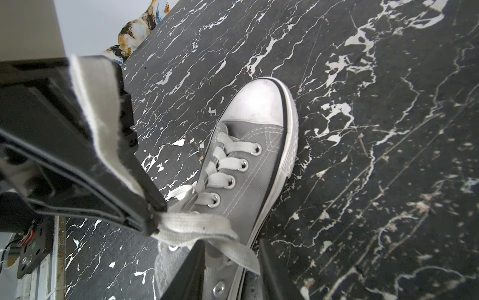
Q1. Aligning with the white toe cap. Lateral correction? Vertical correction? Answer in a sentence.
A1. To center the white toe cap on the tool axis, the gripper moves 1.8cm to the right and 4.9cm up.

Q2. sideways and vertical correction to aim the gripper at the sneaker? Answer in a sentence.
A2. For a straight-on approach to the sneaker, shift the end effector 0.0cm to the left and 0.6cm up.

Q3. The sneaker: still ahead of the fingertips after they advance 13cm in the direction they face?
A3. No.

Q4. The white toe cap: how far in front of the fingers, along the direction the hand points? Answer in a sentence.
A4. The along-axis distance from the fingertips to the white toe cap works out to 11.5cm.

